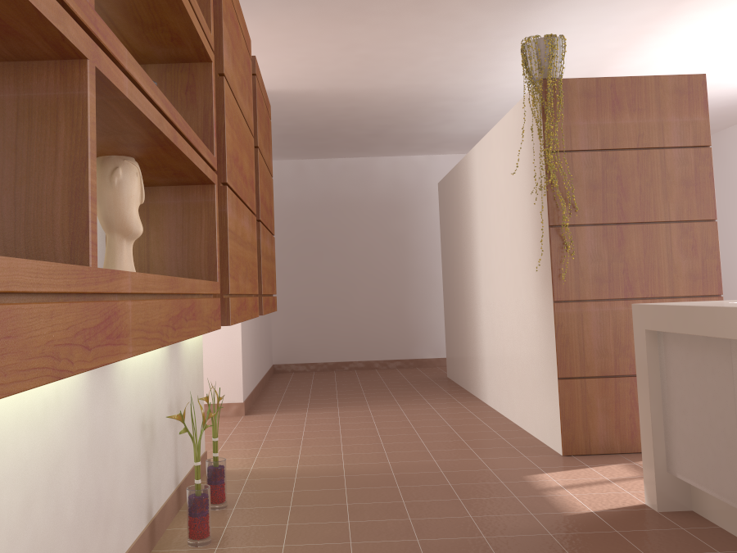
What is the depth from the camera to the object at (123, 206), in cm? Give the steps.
Edge pixels: (120, 156), (120, 270)
Physical size across the view ≈ 24.6 cm
Apparent size = 270 − 156 = 114 px
Focal length ≈ 730 px
Depth = focal length × physical size / apparent size = 730 × 24.6 / 114 = 157.5 cm
